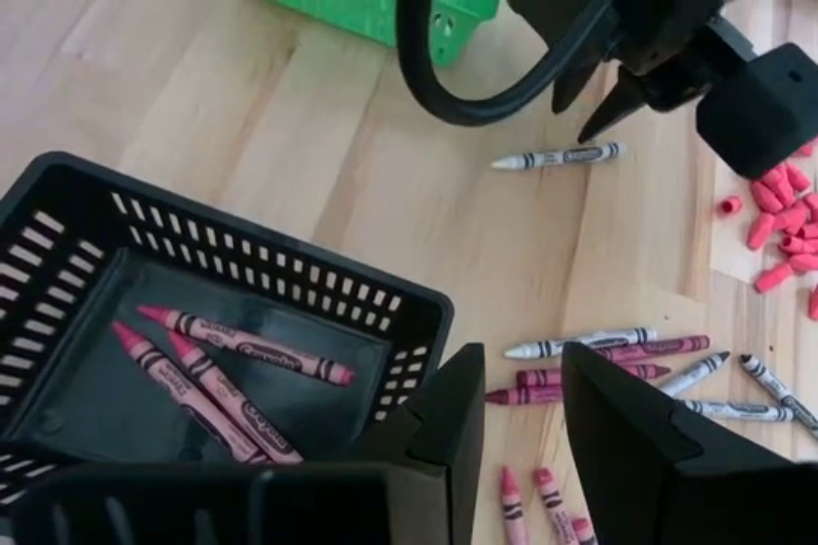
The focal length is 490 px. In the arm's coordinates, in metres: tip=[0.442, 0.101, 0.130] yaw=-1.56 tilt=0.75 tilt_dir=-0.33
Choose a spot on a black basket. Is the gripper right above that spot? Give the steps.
Black basket: at (112, 247)
Going straight down, the gripper lands at: (418, 407)
Error right in the image: about -0.135 m
Error up in the image: about 0.060 m
Image right, in the arm's axes = (cos(yaw), sin(yaw)) = (cos(-1.56), sin(-1.56)) = (0.011, -1.000)
Image up, in the arm's axes = (-sin(yaw), cos(yaw)) = (1.000, 0.011)
Move = error right * image right + error up * image up = -0.135 * (0.011, -1.000) + 0.060 * (1.000, 0.011) = (0.059, 0.136) m
New position = tip + move = (0.442, 0.101) + (0.059, 0.136) = (0.501, 0.237) m
Length of the move = sqrt(0.059^2 + 0.136^2) = 0.148 m
Lined up (within 0.02 m)? 0.148 >= 0.02, so no
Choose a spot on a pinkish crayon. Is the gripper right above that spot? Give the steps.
Pinkish crayon: at (184, 323)
Going straight down, the gripper lands at: (418, 407)
Error right in the image: about -0.103 m
Error up in the image: about 0.030 m
Image right, in the arm's axes = (cos(yaw), sin(yaw)) = (cos(-1.56), sin(-1.56)) = (0.011, -1.000)
Image up, in the arm's axes = (-sin(yaw), cos(yaw)) = (1.000, 0.011)
Move = error right * image right + error up * image up = -0.103 * (0.011, -1.000) + 0.030 * (1.000, 0.011) = (0.029, 0.103) m
New position = tip + move = (0.442, 0.101) + (0.029, 0.103) = (0.471, 0.204) m
Length of the move = sqrt(0.029^2 + 0.103^2) = 0.107 m
Lined up (within 0.02 m)? 0.107 >= 0.02, so no
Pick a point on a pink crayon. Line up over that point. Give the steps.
Pink crayon: at (237, 406)
Going straight down, the gripper lands at: (418, 407)
Error right in the image: about -0.077 m
Error up in the image: about -0.003 m
Image right, in the arm's axes = (cos(yaw), sin(yaw)) = (cos(-1.56), sin(-1.56)) = (0.011, -1.000)
Image up, in the arm's axes = (-sin(yaw), cos(yaw)) = (1.000, 0.011)
Move = error right * image right + error up * image up = -0.077 * (0.011, -1.000) + (-0.003) * (1.000, 0.011) = (-0.004, 0.077) m
New position = tip + move = (0.442, 0.101) + (-0.004, 0.077) = (0.438, 0.178) m
Length of the move = sqrt((-0.004)^2 + 0.077^2) = 0.077 m
Already lined up (within 0.02 m)? 0.077 >= 0.02, so no
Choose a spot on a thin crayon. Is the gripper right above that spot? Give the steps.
Thin crayon: at (752, 364)
Going straight down, the gripper lands at: (418, 407)
Error right in the image: about 0.200 m
Error up in the image: about 0.029 m
Image right, in the arm's axes = (cos(yaw), sin(yaw)) = (cos(-1.56), sin(-1.56)) = (0.011, -1.000)
Image up, in the arm's axes = (-sin(yaw), cos(yaw)) = (1.000, 0.011)
Move = error right * image right + error up * image up = 0.200 * (0.011, -1.000) + 0.029 * (1.000, 0.011) = (0.031, -0.200) m
New position = tip + move = (0.442, 0.101) + (0.031, -0.200) = (0.473, -0.099) m
Length of the move = sqrt(0.031^2 + (-0.200)^2) = 0.202 m
Lined up (within 0.02 m)? 0.202 >= 0.02, so no
